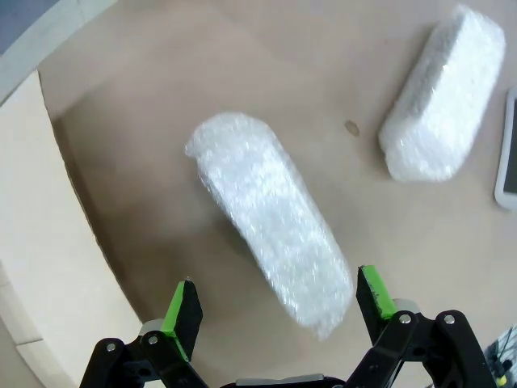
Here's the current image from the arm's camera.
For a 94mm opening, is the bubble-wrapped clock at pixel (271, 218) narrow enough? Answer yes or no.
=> Yes.
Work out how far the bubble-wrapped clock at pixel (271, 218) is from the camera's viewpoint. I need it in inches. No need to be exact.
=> 8
